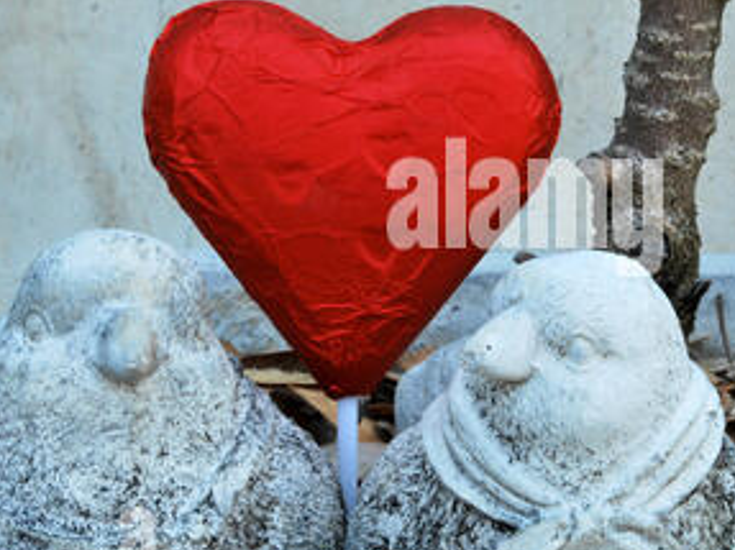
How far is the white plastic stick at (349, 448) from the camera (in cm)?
48.0
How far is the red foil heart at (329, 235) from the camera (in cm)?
46.4
